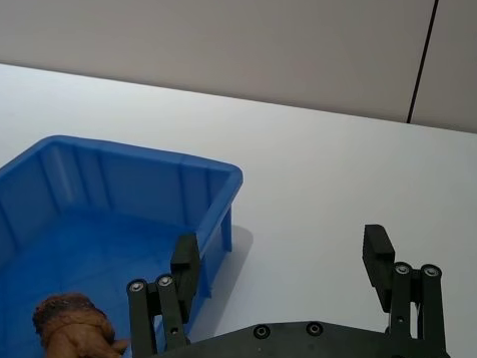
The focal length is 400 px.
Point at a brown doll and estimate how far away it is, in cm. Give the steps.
Pixel: (76, 334)
Endpoints: (41, 337), (115, 335)
Span in the image = √((115 − 41)² + (337 − 335)²) = 74 px
Real span ≈ 4.2 cm
Distance = focal length × real span ÷ span in the image = 400 × 4.2 ÷ 74 = 22.7 cm
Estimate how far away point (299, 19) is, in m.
0.497
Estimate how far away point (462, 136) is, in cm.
49.2
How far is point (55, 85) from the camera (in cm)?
57.6
